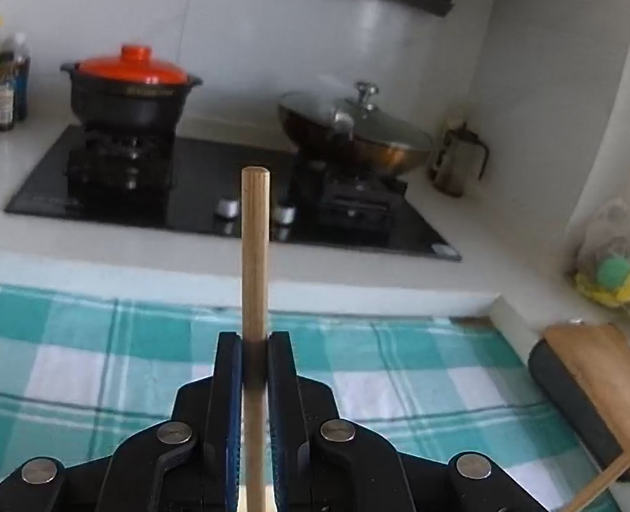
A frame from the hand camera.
- What's the range from the camera to the wooden chopstick @ (254, 261)?
- Approximately 13.0 cm.
- Checking: how far is the point at (253, 248) from my camera right now?
- Approximately 13.0 cm.
- Estimate the distance from the camera to the point at (529, 194).
- Approximately 92.3 cm.
